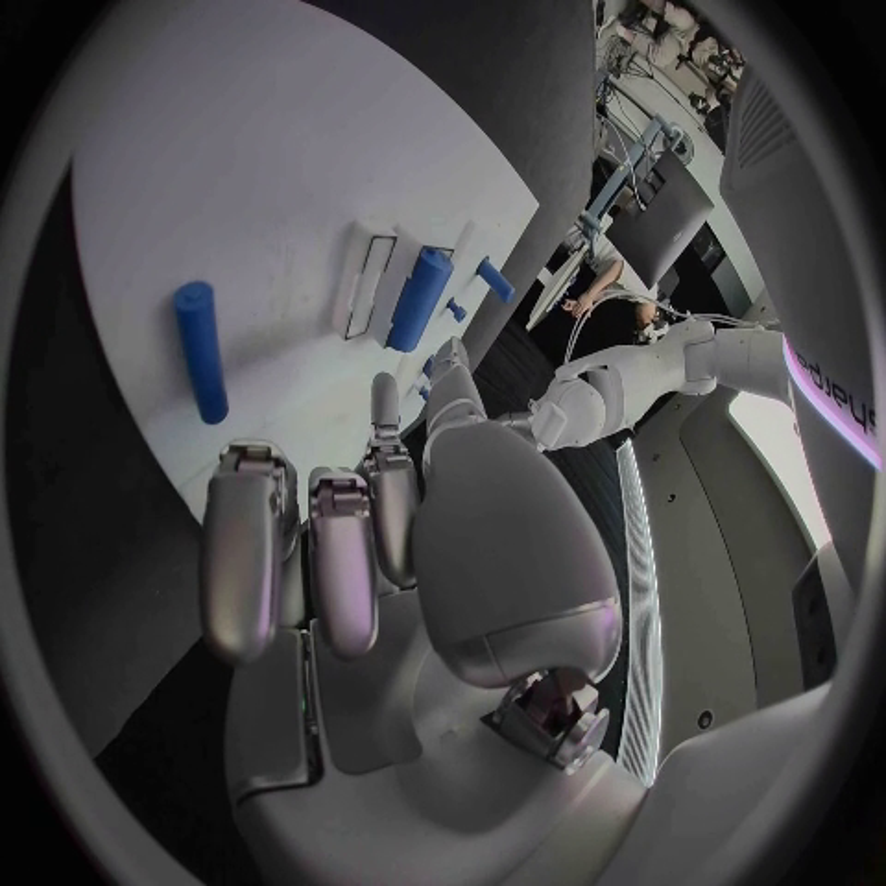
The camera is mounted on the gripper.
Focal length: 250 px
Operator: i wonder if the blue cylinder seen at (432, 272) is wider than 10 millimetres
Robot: Yes.
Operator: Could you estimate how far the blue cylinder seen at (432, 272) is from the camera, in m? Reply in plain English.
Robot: Looking through the camera, the blue cylinder seen at (432, 272) is about 0.131 metres away.
